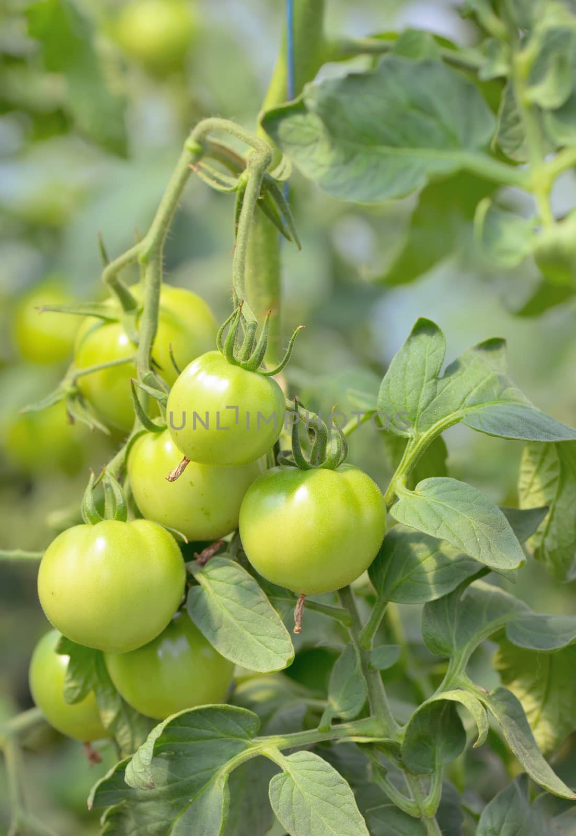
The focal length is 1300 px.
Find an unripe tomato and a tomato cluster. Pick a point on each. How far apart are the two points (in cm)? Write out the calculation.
Unripe tomato: at (111, 583), depth ≈ 51.1 cm
Tomato cluster: at (197, 506), depth ≈ 53.9 cm
Difference across the image ≈ 4.3 cm
Depth difference = 53.9 - 51.1 = 2.8 cm
Total distance = sqrt(difference across the image^2 + depth difference^2) = sqrt(4.3^2 + 2.8^2) = 5.1 cm
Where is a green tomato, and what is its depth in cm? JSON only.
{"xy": [116, 345], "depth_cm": 59.6}
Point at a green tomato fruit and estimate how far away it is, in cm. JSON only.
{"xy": [312, 526], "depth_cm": 50.2}
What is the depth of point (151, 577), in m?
0.519
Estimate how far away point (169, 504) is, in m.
0.542
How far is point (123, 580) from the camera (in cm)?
51.2
